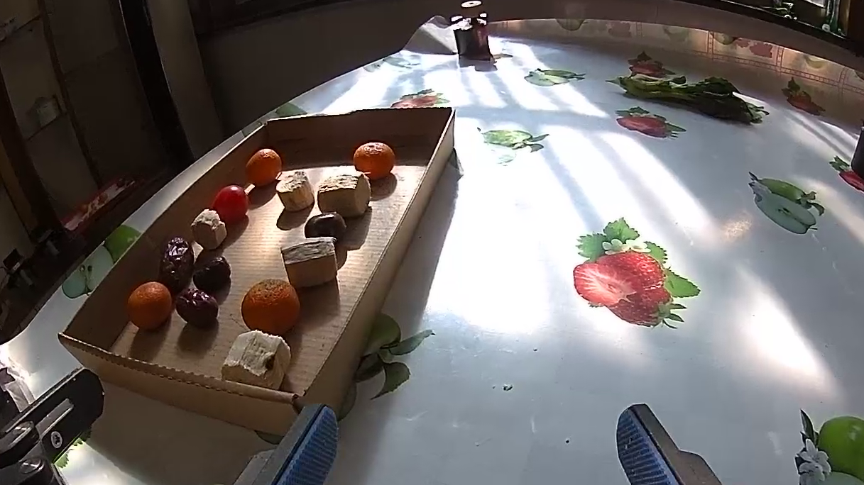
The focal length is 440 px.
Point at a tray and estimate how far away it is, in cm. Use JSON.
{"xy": [322, 139], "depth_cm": 38.9}
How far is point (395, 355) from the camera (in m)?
0.210
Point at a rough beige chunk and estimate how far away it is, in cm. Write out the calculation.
Pixel: (346, 193)
Opposite edges: (316, 195), (370, 195)
Apparent size = 370 - 316 = 54 px
Actual size ~ 3.7 cm
Distance = focal length * actual size / apparent size = 440 * 3.7 / 54 = 30.1 cm
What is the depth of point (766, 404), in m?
0.170
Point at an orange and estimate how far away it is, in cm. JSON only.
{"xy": [270, 305], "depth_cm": 20.5}
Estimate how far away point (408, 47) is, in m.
0.673
